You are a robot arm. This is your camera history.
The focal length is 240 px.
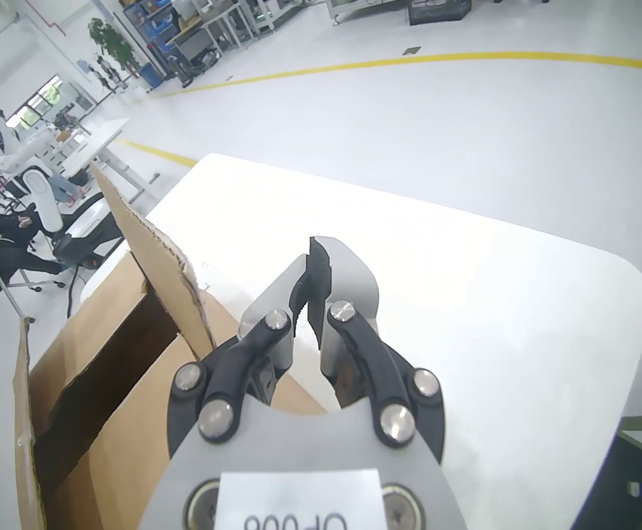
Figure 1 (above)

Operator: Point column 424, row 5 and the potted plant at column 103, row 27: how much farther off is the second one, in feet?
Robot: 8.3 feet.
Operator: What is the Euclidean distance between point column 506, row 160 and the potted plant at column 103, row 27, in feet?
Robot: 24.5 feet.
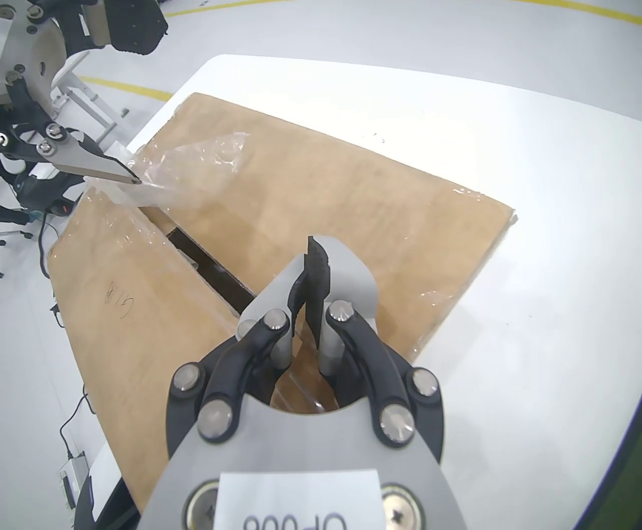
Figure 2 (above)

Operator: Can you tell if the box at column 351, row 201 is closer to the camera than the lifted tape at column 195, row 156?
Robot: Yes.
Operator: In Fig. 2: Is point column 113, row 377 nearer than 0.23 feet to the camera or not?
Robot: No.
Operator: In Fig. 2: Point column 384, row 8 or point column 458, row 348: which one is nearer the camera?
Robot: Point column 458, row 348.
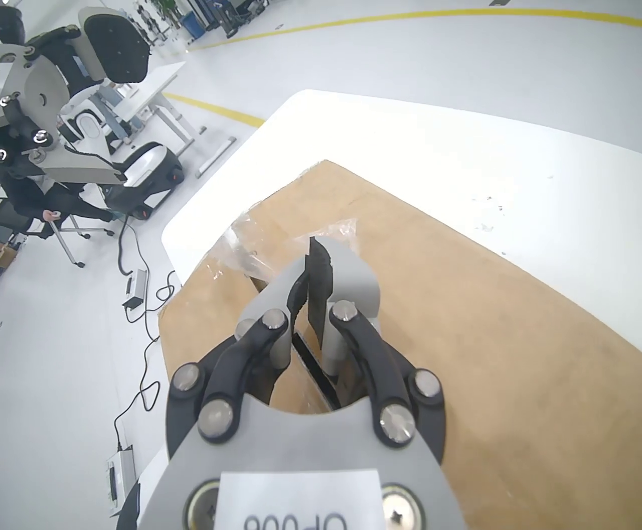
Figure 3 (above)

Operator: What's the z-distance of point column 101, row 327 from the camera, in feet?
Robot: 5.4 feet.
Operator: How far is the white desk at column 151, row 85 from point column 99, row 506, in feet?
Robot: 8.6 feet.
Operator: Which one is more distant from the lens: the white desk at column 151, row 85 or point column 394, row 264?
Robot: The white desk at column 151, row 85.
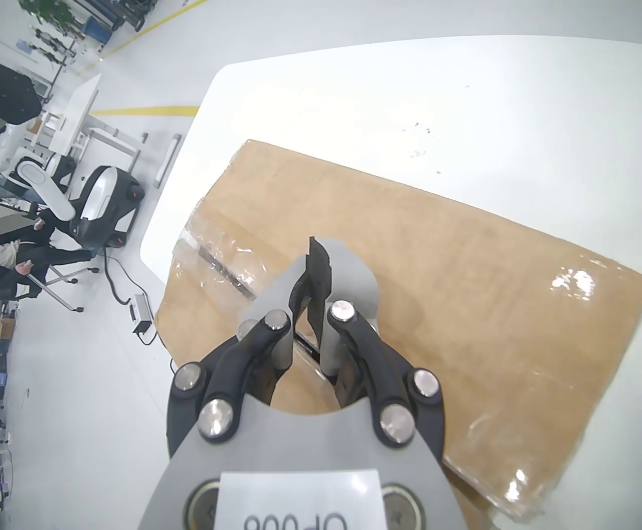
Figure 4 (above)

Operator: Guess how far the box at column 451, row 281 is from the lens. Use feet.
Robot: 0.4 feet.
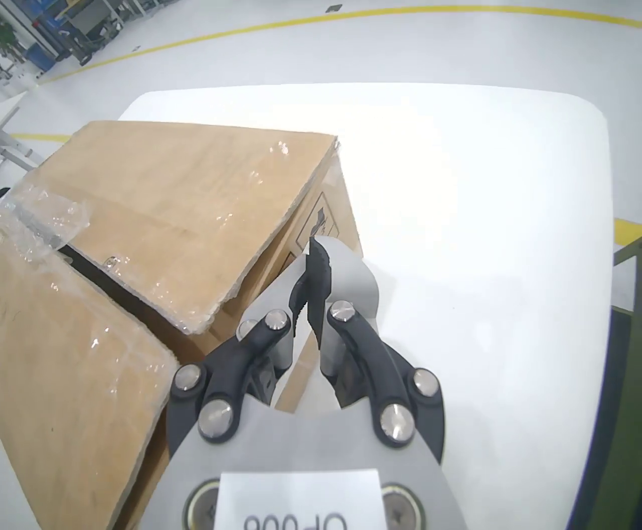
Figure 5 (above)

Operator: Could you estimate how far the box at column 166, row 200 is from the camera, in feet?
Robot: 0.5 feet.
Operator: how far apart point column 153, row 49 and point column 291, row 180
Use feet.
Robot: 12.7 feet.
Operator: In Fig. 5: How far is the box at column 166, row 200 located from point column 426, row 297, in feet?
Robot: 0.8 feet.
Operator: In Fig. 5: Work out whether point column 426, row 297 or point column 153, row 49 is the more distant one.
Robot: Point column 153, row 49.
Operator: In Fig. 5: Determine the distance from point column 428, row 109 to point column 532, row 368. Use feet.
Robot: 1.1 feet.
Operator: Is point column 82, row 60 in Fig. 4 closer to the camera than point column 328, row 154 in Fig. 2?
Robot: No.
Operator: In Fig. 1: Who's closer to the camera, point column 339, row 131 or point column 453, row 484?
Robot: Point column 453, row 484.
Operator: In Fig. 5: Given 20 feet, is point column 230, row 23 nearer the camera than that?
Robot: Yes.
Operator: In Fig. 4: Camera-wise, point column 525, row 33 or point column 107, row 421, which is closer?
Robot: Point column 525, row 33.
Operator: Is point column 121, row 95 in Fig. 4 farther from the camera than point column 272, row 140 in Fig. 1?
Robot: Yes.
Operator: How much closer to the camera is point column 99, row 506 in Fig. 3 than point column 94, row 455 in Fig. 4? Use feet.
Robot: 2.0 feet.
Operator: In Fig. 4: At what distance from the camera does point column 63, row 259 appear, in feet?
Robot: 6.7 feet.
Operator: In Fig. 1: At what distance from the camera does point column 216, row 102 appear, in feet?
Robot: 10.0 feet.
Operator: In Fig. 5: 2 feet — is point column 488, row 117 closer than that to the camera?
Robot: Yes.
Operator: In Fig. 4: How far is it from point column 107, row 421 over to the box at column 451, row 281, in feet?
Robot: 7.9 feet.
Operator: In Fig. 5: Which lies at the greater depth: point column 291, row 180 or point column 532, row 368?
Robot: Point column 532, row 368.
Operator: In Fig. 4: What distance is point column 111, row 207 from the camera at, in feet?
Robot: 6.1 feet.
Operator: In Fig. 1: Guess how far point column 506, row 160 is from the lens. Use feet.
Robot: 3.3 feet.
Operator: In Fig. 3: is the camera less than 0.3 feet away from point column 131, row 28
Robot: No.
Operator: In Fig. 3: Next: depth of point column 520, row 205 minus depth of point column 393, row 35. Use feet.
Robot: -4.8 feet.
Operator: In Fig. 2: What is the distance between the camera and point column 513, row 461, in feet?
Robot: 0.6 feet.
